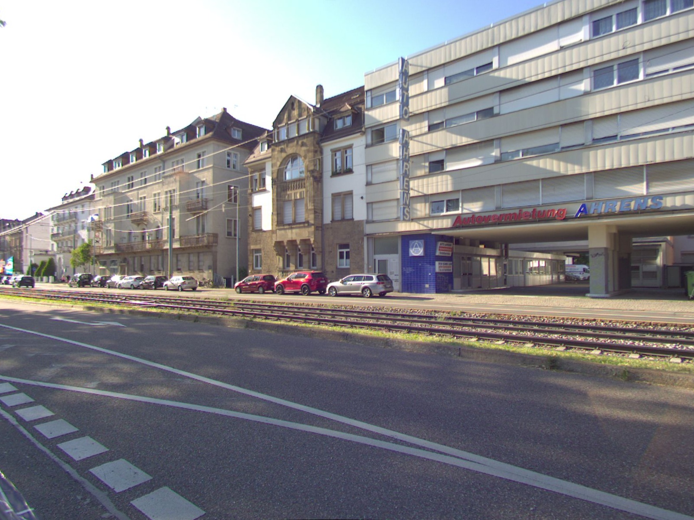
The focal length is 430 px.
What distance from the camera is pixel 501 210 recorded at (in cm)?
2591

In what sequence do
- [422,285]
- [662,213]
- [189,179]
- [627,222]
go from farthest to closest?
1. [189,179]
2. [422,285]
3. [627,222]
4. [662,213]

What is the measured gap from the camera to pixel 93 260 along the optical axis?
6923 cm

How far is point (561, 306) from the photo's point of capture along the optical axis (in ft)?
65.5

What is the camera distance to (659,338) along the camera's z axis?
32.1ft

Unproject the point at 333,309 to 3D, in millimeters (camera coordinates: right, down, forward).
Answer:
(-570, 1962, 17712)

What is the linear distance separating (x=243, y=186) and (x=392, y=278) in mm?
24800

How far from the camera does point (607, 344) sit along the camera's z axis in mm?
8968

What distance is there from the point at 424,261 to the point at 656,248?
21341 mm

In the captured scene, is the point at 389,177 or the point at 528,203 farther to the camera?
the point at 389,177

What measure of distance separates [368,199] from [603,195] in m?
14.9

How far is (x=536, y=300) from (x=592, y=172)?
23.9 feet

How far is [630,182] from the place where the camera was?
873 inches

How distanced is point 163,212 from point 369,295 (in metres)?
33.8

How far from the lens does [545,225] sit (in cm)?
2457

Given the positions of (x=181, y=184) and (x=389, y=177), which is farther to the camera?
(x=181, y=184)

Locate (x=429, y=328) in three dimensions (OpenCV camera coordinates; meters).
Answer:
(2.18, 1.76, 11.55)

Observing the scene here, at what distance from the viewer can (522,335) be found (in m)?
10.0

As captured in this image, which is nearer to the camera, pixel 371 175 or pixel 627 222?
pixel 627 222

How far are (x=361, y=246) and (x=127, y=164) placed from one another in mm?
44545

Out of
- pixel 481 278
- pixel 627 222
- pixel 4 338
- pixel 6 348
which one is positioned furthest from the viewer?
pixel 481 278

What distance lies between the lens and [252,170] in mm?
41076

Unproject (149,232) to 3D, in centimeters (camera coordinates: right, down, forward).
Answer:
(-2499, -339, 5387)
